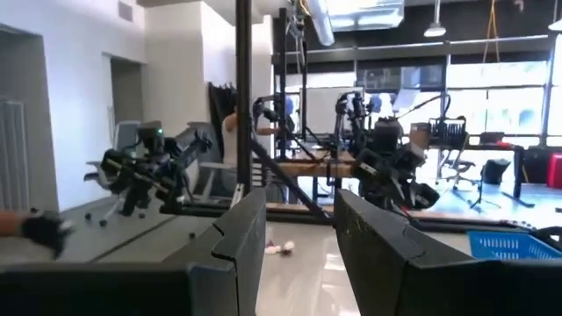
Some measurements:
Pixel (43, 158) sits 3.71 metres from the camera.
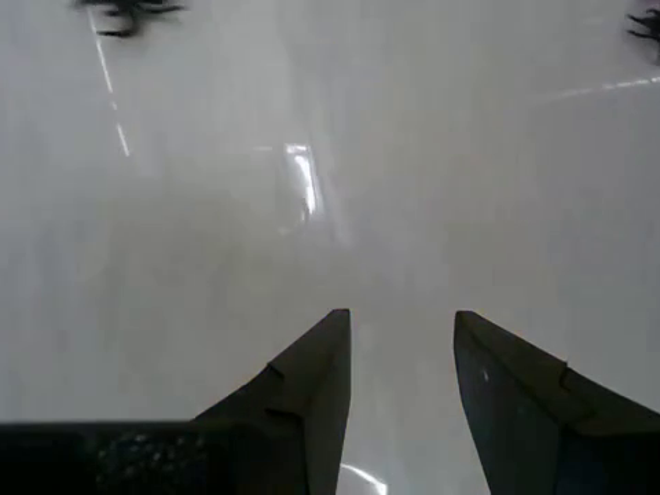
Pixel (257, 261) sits 0.17 metres from the camera.
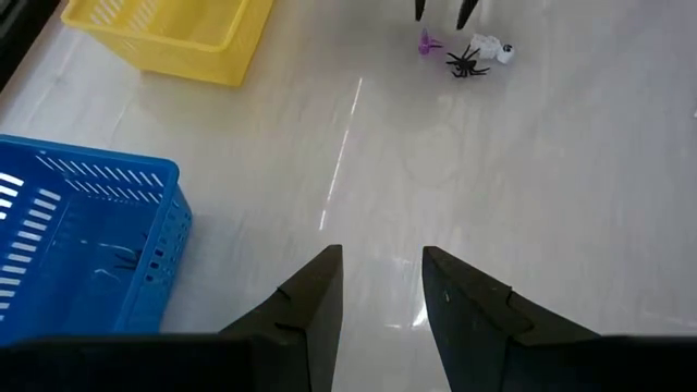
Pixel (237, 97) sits 0.27 metres from the camera.
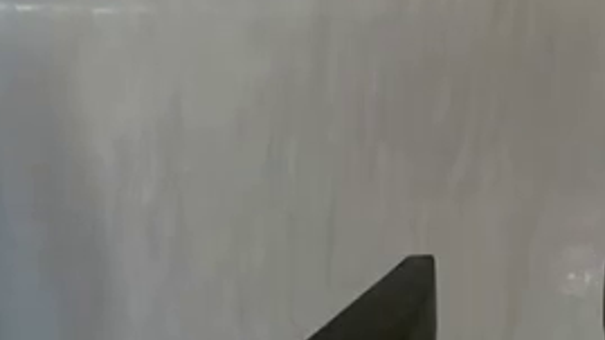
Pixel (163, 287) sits 0.24 metres from the camera.
